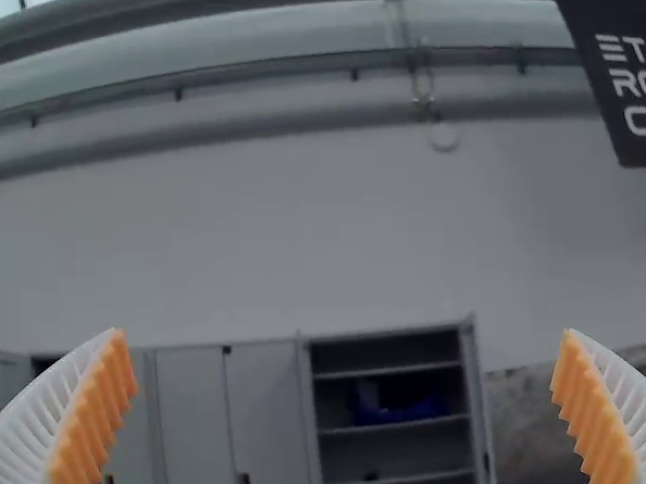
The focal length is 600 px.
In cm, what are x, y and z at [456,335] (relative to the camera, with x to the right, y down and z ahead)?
(86.0, 60.6, 378.2)

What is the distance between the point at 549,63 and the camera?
483.1 centimetres

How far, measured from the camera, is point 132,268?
4.235 meters

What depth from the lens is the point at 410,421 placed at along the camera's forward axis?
3565mm

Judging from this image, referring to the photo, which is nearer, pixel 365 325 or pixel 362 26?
pixel 365 325

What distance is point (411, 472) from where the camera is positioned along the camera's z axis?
144.14 inches

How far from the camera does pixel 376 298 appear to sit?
4116 mm

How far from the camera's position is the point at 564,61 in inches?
189.37

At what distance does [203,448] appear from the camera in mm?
3485

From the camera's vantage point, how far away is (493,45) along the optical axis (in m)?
4.872

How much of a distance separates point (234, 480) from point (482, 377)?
5.333 ft

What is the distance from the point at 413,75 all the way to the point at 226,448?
3289mm

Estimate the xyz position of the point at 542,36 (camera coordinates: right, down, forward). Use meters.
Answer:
(1.994, -1.903, 4.897)

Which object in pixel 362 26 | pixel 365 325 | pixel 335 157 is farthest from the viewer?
pixel 362 26

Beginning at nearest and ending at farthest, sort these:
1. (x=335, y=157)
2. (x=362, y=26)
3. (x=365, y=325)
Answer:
(x=365, y=325), (x=335, y=157), (x=362, y=26)

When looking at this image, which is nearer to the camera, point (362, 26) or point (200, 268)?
point (200, 268)

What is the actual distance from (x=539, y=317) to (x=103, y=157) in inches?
143.77

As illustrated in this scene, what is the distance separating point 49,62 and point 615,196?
5.295 m

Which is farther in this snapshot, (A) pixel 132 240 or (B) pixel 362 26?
(B) pixel 362 26

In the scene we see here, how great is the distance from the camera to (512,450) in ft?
12.532

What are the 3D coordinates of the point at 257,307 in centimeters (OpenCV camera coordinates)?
(-45.5, 44.9, 410.9)

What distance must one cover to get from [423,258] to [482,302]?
1.734 ft

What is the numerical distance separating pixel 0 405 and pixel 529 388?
12.186 ft
